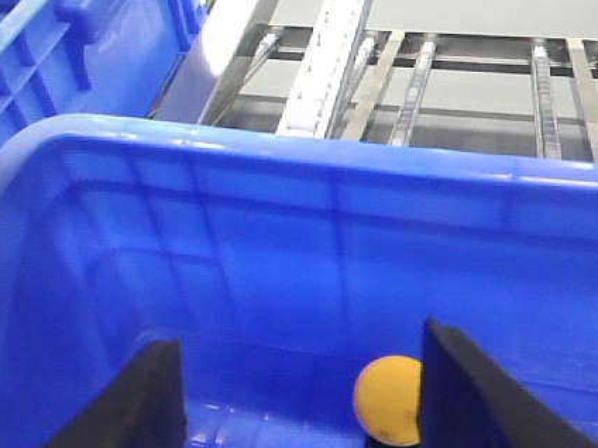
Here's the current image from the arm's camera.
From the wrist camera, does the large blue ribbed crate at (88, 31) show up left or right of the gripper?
left
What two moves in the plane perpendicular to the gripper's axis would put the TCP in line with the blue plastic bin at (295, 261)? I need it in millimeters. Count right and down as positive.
[2, 71]
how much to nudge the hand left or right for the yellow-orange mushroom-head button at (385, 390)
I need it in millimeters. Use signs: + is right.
39
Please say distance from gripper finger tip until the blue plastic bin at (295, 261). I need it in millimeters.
206
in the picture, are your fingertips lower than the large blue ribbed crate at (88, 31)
yes
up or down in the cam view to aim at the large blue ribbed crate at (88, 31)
up
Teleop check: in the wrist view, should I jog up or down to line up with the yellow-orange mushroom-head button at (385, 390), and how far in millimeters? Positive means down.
106
